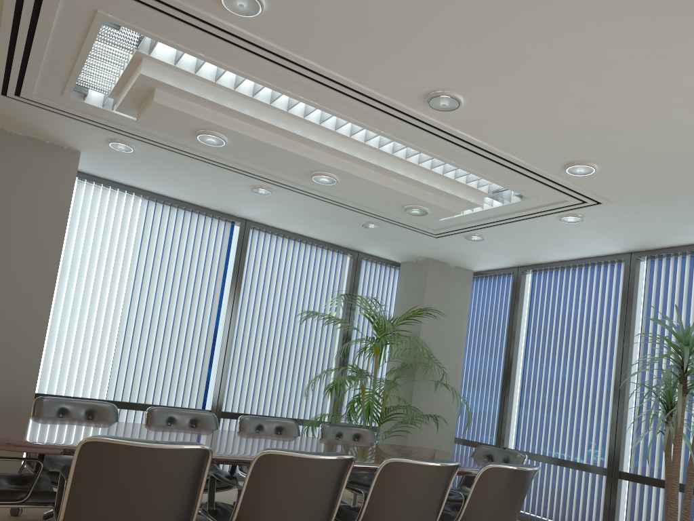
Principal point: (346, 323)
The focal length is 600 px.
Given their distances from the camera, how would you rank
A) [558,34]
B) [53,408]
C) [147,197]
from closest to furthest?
[558,34] → [53,408] → [147,197]

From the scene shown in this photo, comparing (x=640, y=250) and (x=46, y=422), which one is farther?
(x=640, y=250)

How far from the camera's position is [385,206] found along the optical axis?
5.28 m

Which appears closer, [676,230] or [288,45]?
[288,45]

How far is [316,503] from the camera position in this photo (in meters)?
3.36

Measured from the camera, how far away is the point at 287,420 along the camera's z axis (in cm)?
580

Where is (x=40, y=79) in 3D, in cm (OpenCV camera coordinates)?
(-211, -168, 412)

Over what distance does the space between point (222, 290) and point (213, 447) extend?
3.53 m

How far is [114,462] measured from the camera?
2799 millimetres

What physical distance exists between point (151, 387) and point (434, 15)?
4.97m

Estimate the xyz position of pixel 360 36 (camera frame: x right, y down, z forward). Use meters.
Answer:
(0.07, -1.50, 3.12)

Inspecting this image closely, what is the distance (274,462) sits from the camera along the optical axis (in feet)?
10.5

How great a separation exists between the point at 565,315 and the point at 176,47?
17.3 feet

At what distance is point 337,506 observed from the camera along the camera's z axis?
3.59 m

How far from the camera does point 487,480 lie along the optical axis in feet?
13.6

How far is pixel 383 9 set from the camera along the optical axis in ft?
9.40

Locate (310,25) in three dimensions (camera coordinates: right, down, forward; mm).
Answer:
(-190, -1535, 3074)

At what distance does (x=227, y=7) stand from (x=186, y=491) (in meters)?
2.43

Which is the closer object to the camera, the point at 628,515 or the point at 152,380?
the point at 628,515

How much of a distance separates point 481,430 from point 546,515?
1.39 meters

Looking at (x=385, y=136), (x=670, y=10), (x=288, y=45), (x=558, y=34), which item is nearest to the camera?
(x=670, y=10)

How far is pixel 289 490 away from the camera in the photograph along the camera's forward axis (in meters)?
3.25

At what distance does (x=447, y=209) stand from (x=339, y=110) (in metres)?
1.54
